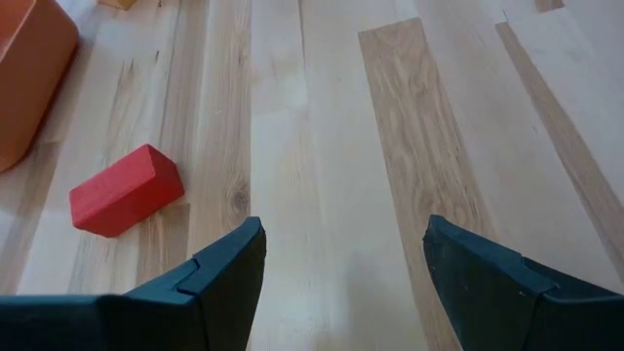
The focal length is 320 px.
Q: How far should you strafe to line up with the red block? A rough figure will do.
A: Left 5in.
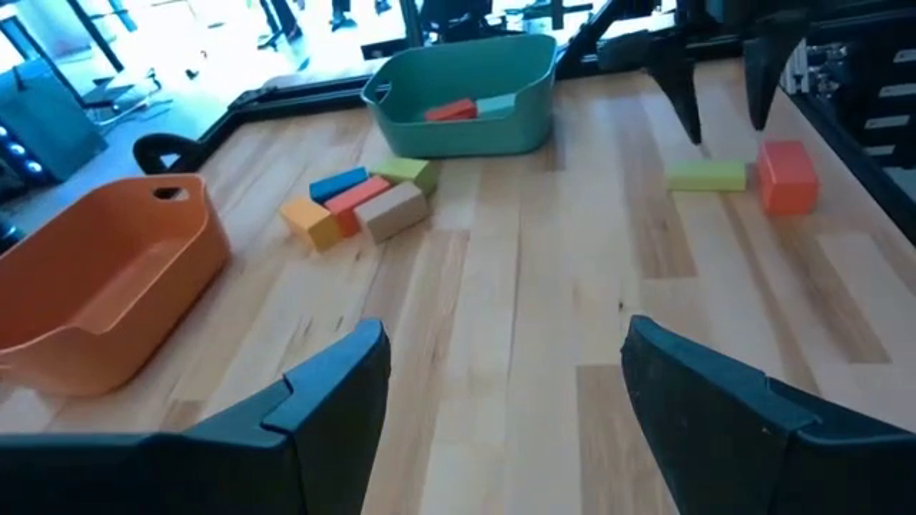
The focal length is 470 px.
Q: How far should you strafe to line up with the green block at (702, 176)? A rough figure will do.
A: Right 8in.
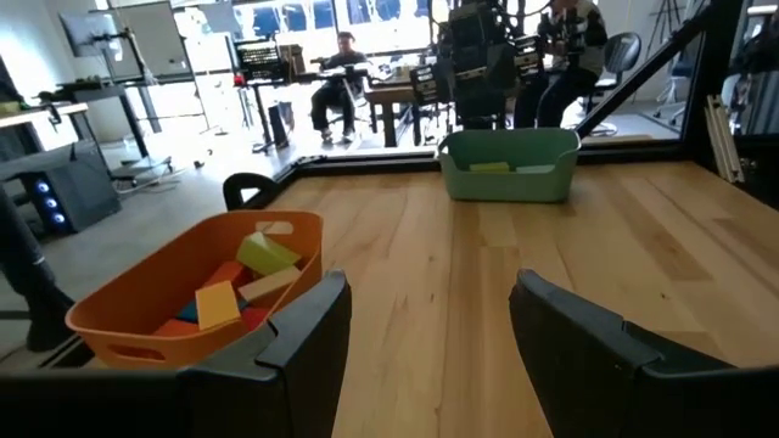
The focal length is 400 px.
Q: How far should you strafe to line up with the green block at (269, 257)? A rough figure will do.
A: Left 5in.
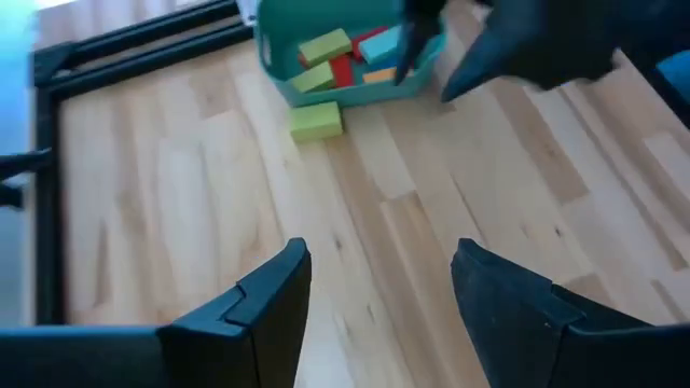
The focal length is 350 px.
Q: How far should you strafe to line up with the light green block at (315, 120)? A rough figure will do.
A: Left 2in.
